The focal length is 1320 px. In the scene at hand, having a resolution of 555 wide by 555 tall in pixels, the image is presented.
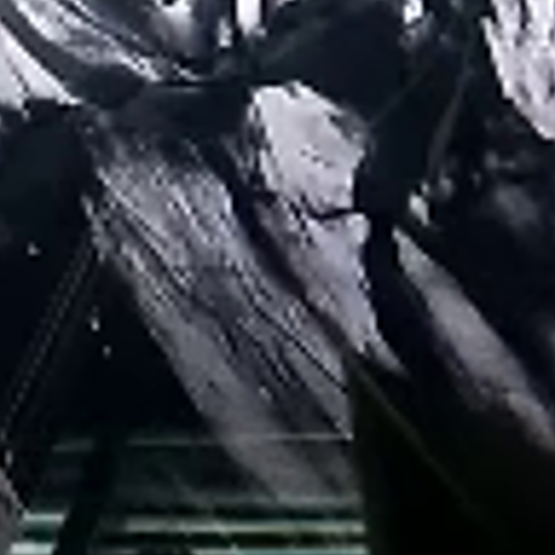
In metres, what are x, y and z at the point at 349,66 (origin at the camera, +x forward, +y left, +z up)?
(0.298, -0.016, 0.047)

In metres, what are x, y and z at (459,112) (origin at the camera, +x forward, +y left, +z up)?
(0.303, -0.040, 0.037)

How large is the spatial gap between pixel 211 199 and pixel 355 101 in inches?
1.63

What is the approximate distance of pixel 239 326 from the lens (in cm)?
33.4

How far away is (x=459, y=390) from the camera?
340 millimetres

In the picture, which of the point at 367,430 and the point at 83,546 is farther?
the point at 83,546

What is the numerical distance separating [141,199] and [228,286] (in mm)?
31

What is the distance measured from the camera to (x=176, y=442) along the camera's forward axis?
352mm

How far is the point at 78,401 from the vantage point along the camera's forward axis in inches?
13.61

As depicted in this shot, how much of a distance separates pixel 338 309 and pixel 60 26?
97 mm

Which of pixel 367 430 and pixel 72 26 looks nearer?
pixel 367 430

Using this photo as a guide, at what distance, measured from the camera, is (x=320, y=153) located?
0.31 meters

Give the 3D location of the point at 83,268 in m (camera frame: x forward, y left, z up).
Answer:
(0.325, 0.047, 0.002)

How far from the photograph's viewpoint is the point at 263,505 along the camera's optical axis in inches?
14.25

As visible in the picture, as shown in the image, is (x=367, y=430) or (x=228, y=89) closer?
(x=367, y=430)

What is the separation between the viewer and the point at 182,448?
35.3 cm

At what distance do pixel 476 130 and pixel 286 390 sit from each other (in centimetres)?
8.3

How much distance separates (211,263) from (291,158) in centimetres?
3.4

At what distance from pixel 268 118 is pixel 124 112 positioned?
0.03 meters

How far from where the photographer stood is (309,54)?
0.30 meters

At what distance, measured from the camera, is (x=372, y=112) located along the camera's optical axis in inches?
11.96
